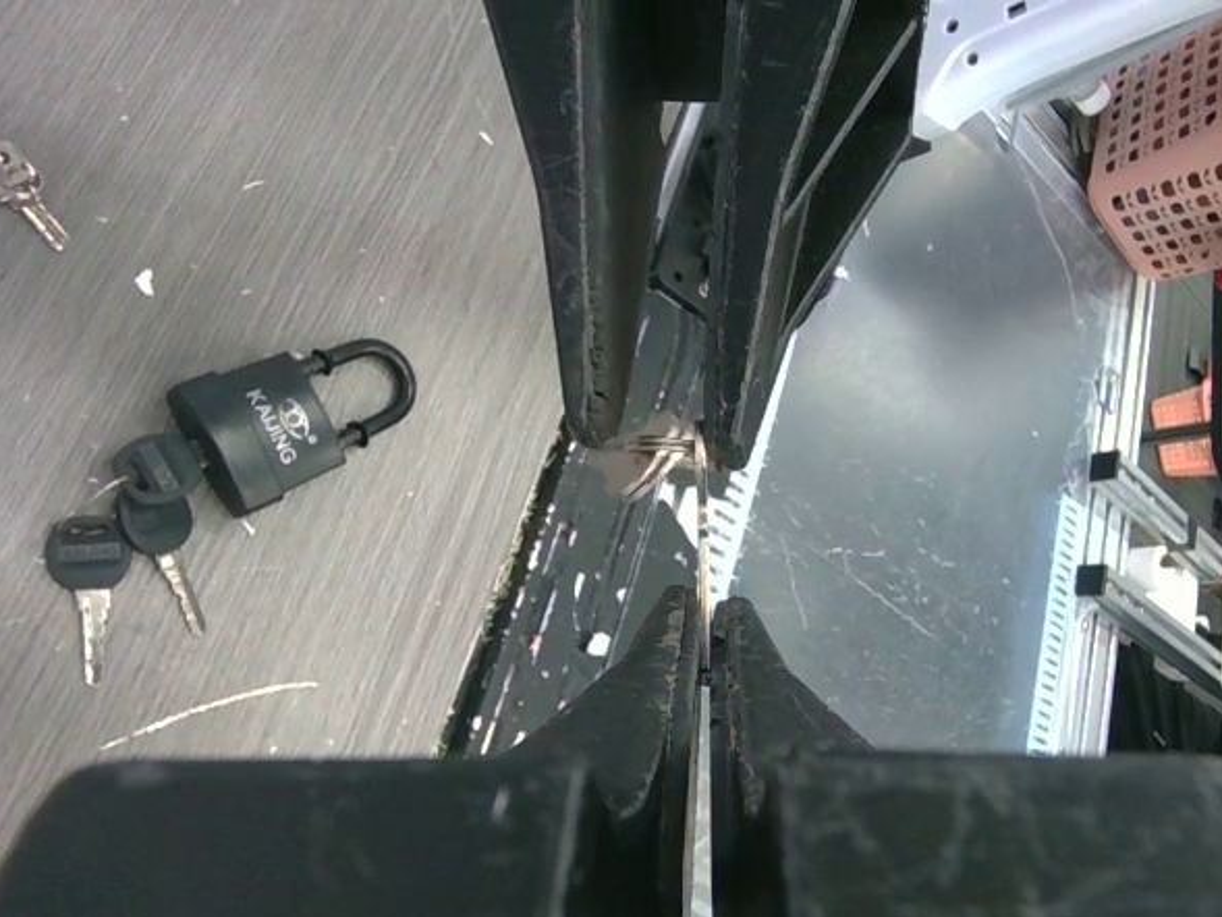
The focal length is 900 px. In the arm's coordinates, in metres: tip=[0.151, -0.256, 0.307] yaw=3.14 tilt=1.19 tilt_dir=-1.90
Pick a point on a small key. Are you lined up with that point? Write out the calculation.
Small key: pixel (86, 544)
Where the gripper would land, going straight down: (267, 657)
Offset right in the picture: about -0.069 m
Offset up in the picture: about 0.040 m
Picture right, in the arm's axes = (cos(yaw), sin(yaw)) = (cos(3.14), sin(3.14)) = (-1.000, 0.002)
Picture up, in the arm's axes = (-sin(yaw), cos(yaw)) = (-0.002, -1.000)
Move = offset right * picture right + offset up * picture up = -0.069 * (-1.000, 0.002) + 0.040 * (-0.002, -1.000) = (0.069, -0.040) m
Goal = tip + move = (0.151, -0.256) + (0.069, -0.040) = (0.220, -0.296) m
Length of the move = sqrt(0.069^2 + (-0.040)^2) = 0.080 m
Lined up (within 0.02 m)? 0.080 >= 0.02, so no
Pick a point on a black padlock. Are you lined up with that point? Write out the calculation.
Black padlock: pixel (250, 415)
Where the gripper would land, going straight down: (267, 657)
Offset right in the picture: about -0.022 m
Offset up in the picture: about 0.093 m
Picture right, in the arm's axes = (cos(yaw), sin(yaw)) = (cos(3.14), sin(3.14)) = (-1.000, 0.002)
Picture up, in the arm's axes = (-sin(yaw), cos(yaw)) = (-0.002, -1.000)
Move = offset right * picture right + offset up * picture up = -0.022 * (-1.000, 0.002) + 0.093 * (-0.002, -1.000) = (0.022, -0.093) m
Goal = tip + move = (0.151, -0.256) + (0.022, -0.093) = (0.173, -0.349) m
Length of the move = sqrt(0.022^2 + (-0.093)^2) = 0.096 m
Lined up (within 0.02 m)? 0.096 >= 0.02, so no
